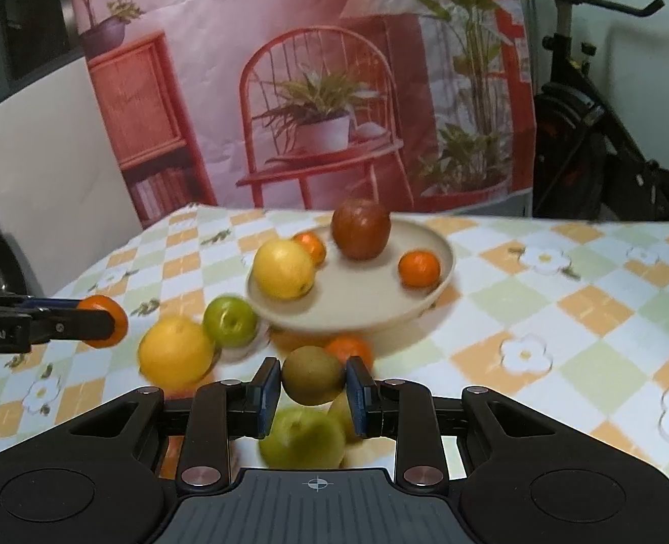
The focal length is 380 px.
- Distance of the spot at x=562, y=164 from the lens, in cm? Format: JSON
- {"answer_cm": 107.4}
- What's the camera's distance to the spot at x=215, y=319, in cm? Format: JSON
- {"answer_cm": 28.9}
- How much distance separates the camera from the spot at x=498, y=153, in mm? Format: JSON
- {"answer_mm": 1080}
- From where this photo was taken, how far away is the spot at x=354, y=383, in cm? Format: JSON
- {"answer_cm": 11.9}
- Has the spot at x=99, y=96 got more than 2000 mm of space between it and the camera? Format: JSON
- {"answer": false}
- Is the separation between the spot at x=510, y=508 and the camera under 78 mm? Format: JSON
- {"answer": true}
